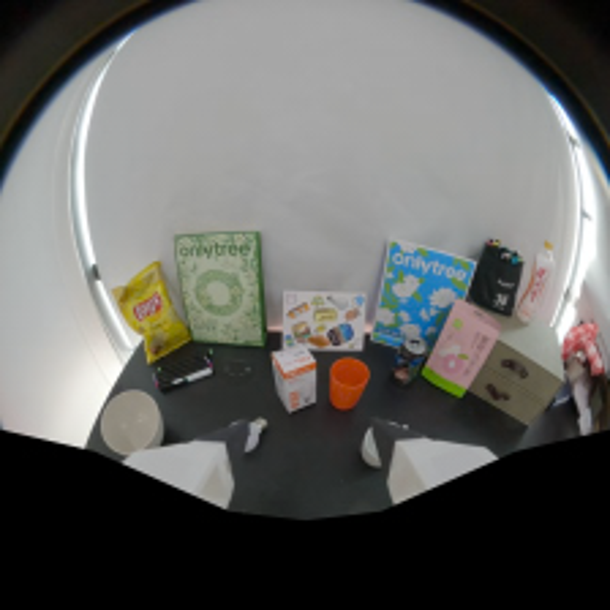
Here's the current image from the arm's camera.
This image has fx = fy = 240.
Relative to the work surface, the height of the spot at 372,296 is 5 in.
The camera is 17 in above the work surface.
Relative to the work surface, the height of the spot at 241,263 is 9 in.
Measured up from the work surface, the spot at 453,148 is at 21 in.
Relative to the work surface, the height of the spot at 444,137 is 22 in.
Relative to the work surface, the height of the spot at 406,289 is 7 in.
